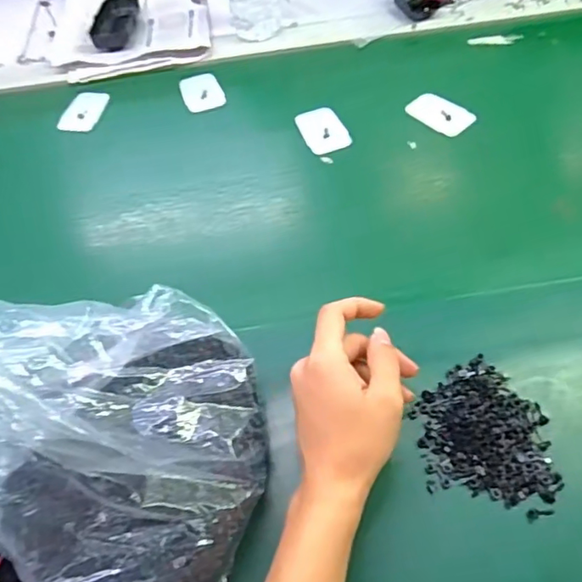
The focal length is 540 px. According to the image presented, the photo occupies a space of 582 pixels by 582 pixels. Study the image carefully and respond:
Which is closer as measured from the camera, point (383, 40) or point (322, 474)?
point (322, 474)

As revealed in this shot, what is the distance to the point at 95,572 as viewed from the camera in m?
0.315

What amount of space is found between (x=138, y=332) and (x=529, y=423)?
284 mm

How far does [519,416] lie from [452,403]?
47 mm

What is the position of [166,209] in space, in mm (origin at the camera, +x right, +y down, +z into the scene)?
(-127, -84, 556)

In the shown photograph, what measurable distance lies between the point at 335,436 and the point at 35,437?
0.166 meters

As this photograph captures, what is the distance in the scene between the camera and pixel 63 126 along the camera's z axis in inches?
24.96

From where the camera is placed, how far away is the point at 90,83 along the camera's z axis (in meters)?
0.672

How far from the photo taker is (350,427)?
0.330 m

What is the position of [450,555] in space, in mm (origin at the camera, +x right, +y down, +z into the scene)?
(105, 175, 359)

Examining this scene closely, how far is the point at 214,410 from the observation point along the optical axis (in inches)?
14.61

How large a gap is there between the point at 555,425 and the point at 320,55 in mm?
512

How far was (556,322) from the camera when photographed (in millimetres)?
516

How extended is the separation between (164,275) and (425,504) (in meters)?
0.317

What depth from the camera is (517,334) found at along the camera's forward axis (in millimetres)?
528

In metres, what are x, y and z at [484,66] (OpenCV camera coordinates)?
(0.252, -0.293, 0.710)

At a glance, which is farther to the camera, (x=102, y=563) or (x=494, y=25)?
(x=494, y=25)

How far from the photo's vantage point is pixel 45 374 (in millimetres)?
347

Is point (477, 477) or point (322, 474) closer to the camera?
point (322, 474)

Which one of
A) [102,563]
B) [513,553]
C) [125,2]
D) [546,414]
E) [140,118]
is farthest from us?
[125,2]

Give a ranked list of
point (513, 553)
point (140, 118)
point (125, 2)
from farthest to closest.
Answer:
1. point (125, 2)
2. point (140, 118)
3. point (513, 553)

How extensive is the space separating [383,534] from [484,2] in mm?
671

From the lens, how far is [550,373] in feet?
1.371
